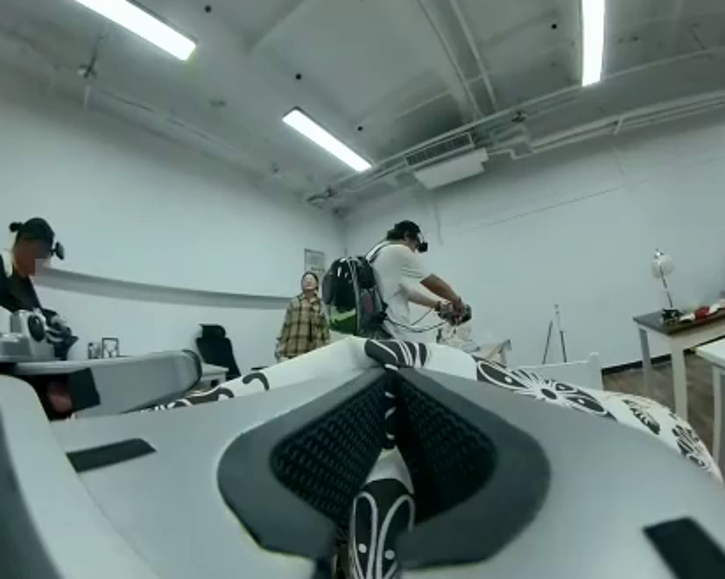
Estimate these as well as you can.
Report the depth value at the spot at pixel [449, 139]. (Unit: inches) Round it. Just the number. 104
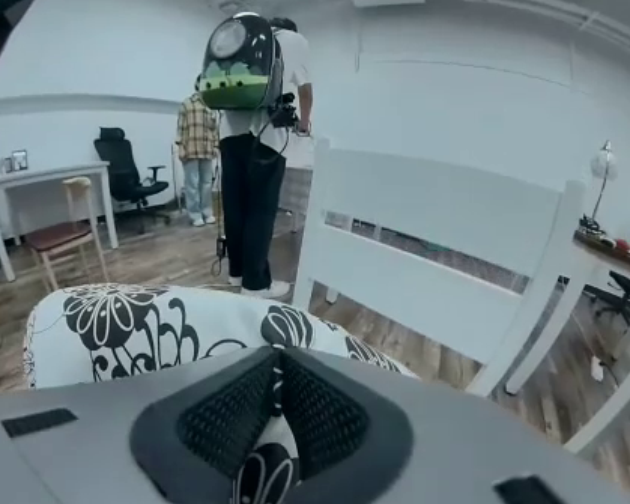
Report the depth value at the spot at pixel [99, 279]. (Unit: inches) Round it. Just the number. 43
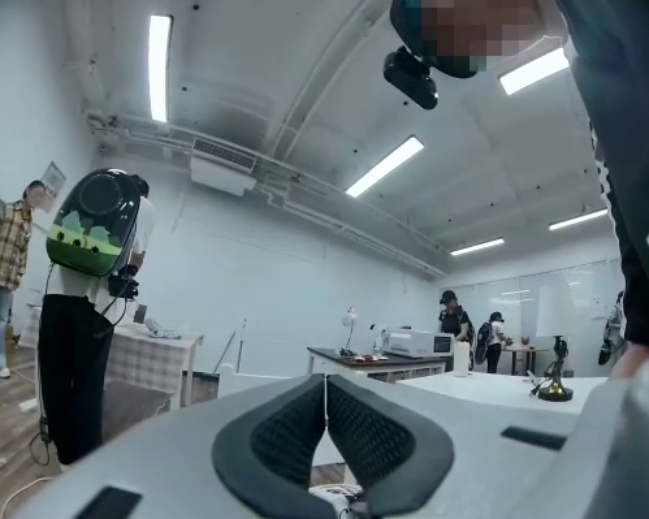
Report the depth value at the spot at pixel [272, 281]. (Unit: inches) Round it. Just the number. 125
